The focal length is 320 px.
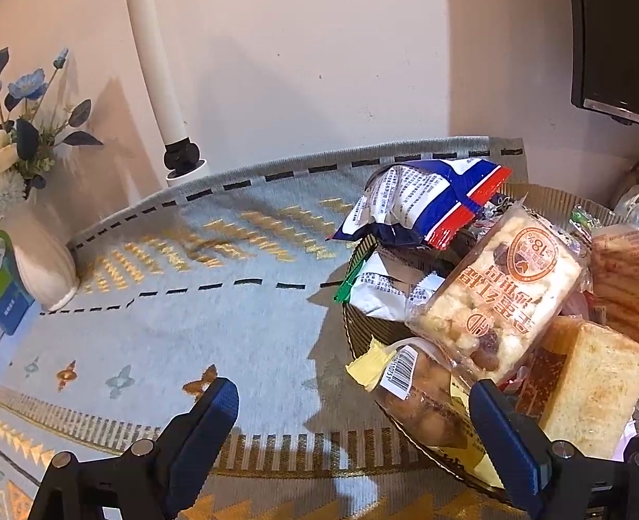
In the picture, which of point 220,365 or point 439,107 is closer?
point 220,365

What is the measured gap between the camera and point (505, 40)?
0.239 m

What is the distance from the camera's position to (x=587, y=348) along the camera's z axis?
9.3 centimetres

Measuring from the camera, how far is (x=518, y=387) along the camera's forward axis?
0.389 ft

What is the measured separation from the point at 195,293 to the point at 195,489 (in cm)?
25.2

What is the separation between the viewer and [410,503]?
134 millimetres

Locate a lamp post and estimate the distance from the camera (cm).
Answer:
[156, 60], 21.6 cm

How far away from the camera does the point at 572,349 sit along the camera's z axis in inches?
3.83

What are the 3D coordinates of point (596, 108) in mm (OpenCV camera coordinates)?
(227, -140, 173)

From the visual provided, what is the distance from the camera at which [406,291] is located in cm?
16.2

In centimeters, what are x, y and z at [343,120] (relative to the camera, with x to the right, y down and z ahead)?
(2.3, -15.1, 32.2)

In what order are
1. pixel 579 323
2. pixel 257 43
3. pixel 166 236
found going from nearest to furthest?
pixel 579 323
pixel 257 43
pixel 166 236

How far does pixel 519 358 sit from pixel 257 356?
188 millimetres

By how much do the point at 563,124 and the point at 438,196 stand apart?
297mm

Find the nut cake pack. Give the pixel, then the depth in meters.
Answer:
(500, 295), 0.123 meters

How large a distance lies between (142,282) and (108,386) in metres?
0.136

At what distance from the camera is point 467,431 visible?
0.339ft

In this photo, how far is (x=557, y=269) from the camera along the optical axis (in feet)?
0.386

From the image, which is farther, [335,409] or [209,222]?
[209,222]
